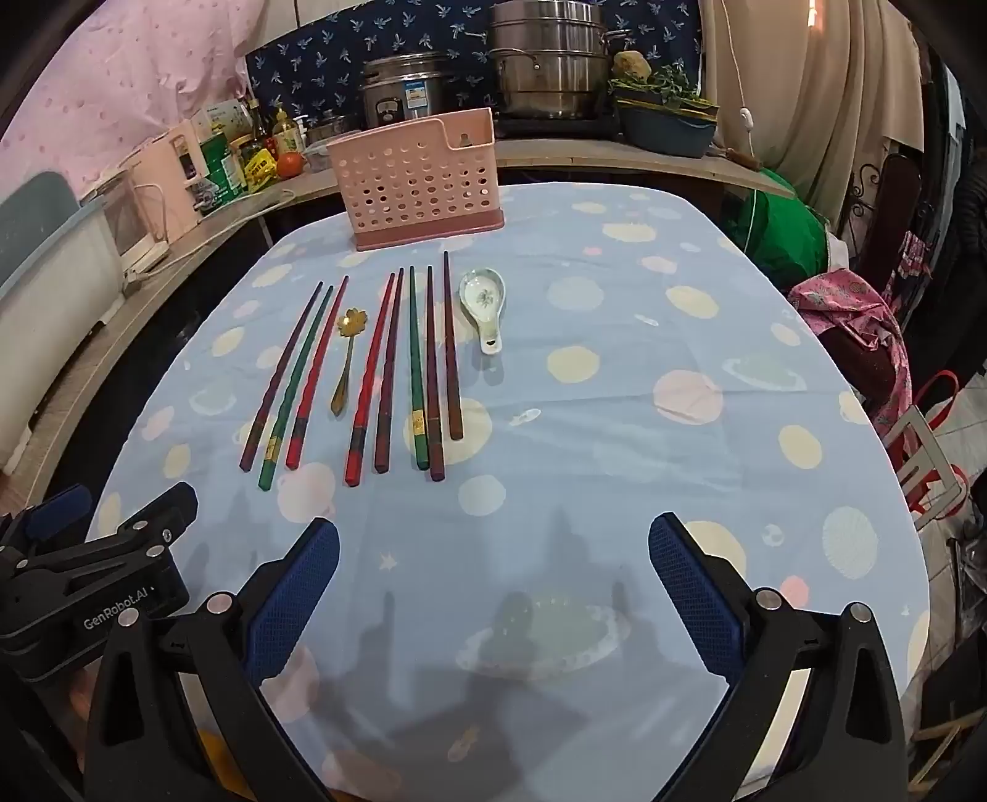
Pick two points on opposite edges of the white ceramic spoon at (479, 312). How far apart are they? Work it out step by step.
Real size ≈ 3.0 cm
Endpoints: (465, 316), (502, 308)
Apparent size = √((502 - 465)² + (316 - 308)²) = 38 px
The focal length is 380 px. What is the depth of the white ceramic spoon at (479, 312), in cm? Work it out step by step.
Distance from the camera = focal length × real size / apparent size = 380 × 3.0 / 38 = 30.0 cm
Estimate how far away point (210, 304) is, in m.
0.565
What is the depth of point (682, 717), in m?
0.111
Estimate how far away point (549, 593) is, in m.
0.159
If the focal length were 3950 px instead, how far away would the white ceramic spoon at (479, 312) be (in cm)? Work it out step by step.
Distance from the camera = focal length × real size / apparent size = 3950 × 3.0 / 38 = 311.8 cm
